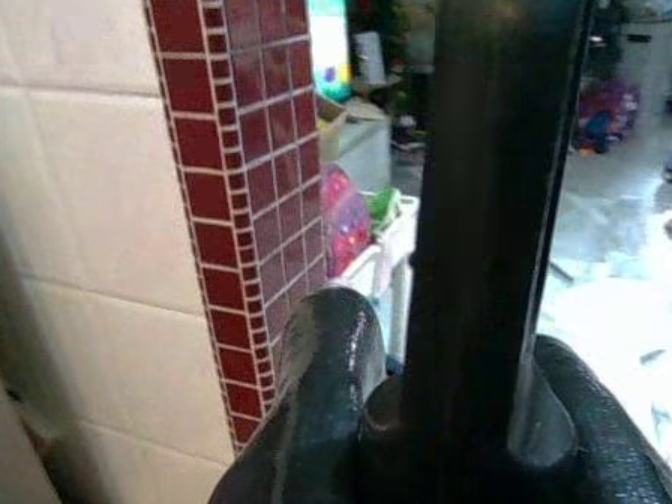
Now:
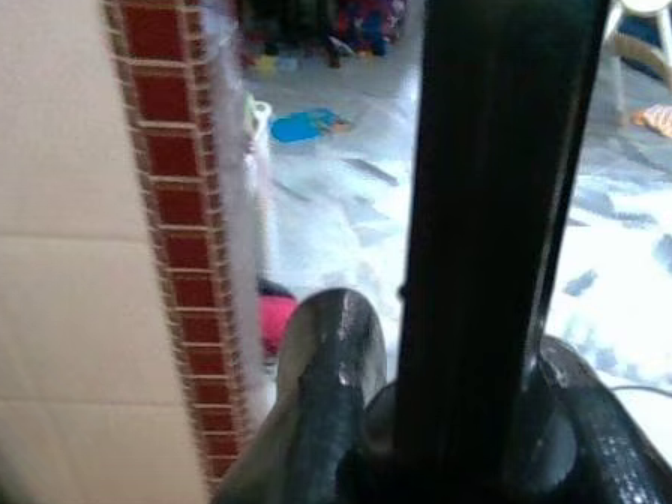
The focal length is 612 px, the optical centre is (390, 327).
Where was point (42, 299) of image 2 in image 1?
[132, 349]
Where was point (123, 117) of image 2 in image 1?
[179, 207]
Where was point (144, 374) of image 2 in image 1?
[205, 430]
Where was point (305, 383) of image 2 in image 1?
on the gripper
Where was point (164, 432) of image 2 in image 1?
hidden
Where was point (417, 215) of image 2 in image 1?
on the gripper
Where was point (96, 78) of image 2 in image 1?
[160, 174]
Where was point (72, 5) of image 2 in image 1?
[142, 116]
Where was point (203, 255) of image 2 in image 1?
[240, 333]
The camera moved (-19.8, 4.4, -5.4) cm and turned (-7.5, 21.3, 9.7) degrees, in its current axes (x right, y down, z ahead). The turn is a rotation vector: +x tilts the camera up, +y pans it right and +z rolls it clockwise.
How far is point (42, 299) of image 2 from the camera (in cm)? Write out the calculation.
Same point in image 1: (132, 349)
Lens distortion: small
Without the rotation = (132, 349) rotated by (7.5, -21.3, -9.7) degrees = (-200, 341)
Shift in x = -200 - 42 = -242 px
Pixels from centre = -200 - 390 = -590 px
Depth = (focal length * move right - pixels from centre * move ahead) / shift = (612 * (-19.8) - (-590) * (-5.4)) / (-242) = (-12117.6 - 3186) / (-242) = -15303.6 / (-242) = 63.2 cm
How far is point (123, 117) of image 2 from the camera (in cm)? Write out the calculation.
Same point in image 1: (179, 207)
Lens distortion: small
Without the rotation = (179, 207) rotated by (7.5, -21.3, -9.7) degrees = (-177, 150)
Shift in x = -177 - 123 = -300 px
Pixels from centre = -177 - 390 = -567 px
Depth = (focal length * move right - pixels from centre * move ahead) / shift = (612 * (-19.8) - (-567) * (-5.4)) / (-300) = (-12117.6 - 3061.8) / (-300) = -15179.4 / (-300) = 50.6 cm
